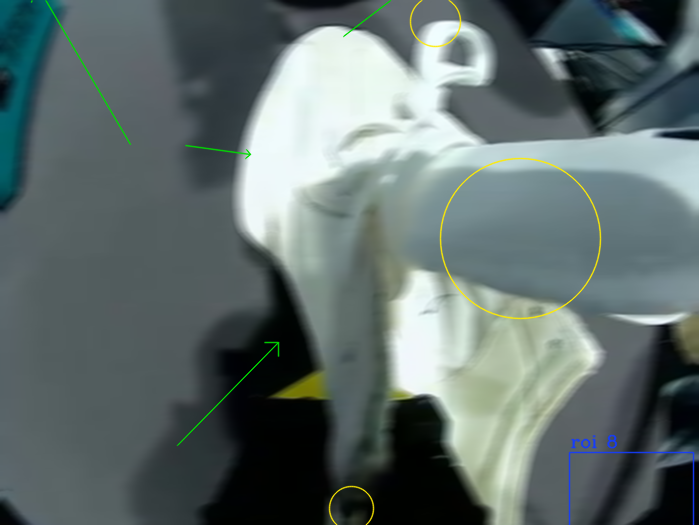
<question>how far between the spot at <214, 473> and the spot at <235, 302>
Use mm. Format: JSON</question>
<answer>{"value_mm": 124}</answer>
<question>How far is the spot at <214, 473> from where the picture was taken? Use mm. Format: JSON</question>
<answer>{"value_mm": 164}</answer>
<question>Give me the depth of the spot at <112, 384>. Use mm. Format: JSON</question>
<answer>{"value_mm": 161}</answer>
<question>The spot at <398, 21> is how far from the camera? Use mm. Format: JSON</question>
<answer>{"value_mm": 244}</answer>
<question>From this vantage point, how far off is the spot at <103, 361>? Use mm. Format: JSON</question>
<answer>{"value_mm": 162}</answer>
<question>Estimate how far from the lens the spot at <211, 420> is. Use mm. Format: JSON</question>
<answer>{"value_mm": 171}</answer>
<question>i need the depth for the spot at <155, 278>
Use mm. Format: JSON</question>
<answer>{"value_mm": 179}</answer>
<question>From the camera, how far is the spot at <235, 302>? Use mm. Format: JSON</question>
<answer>{"value_mm": 186}</answer>
